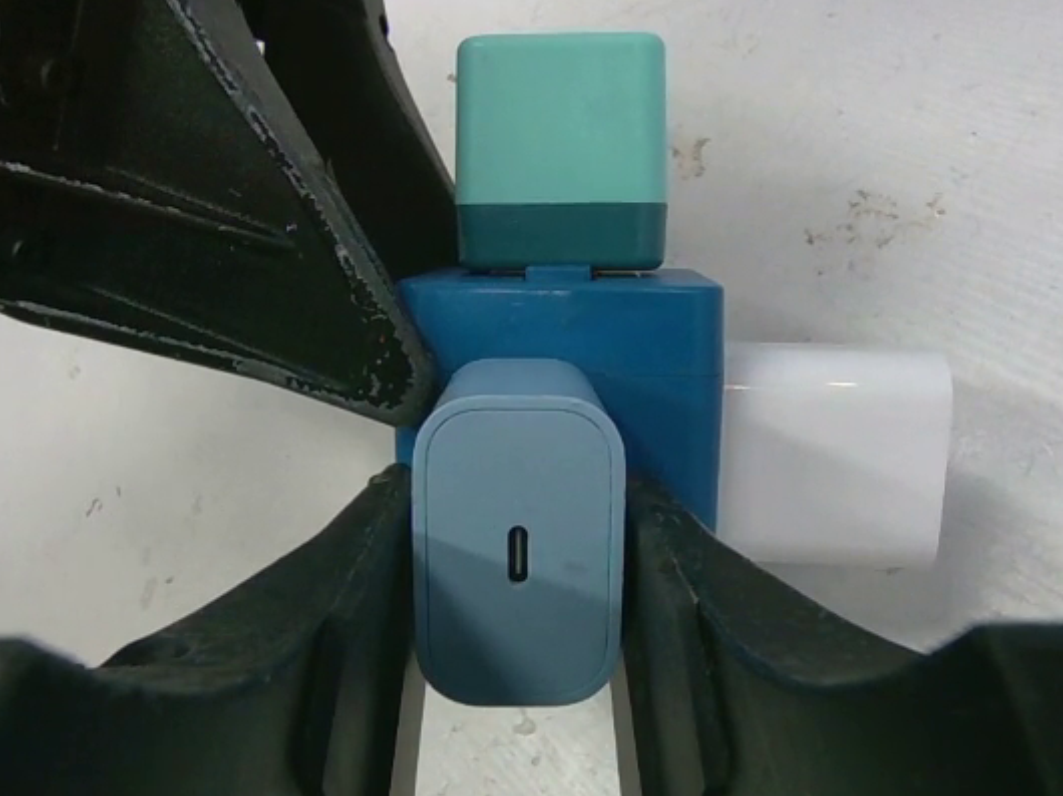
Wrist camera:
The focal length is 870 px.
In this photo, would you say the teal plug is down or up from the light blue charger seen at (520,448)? Up
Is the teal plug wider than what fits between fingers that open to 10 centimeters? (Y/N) N
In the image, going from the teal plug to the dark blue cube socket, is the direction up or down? Down
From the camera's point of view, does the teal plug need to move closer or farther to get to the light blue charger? Closer
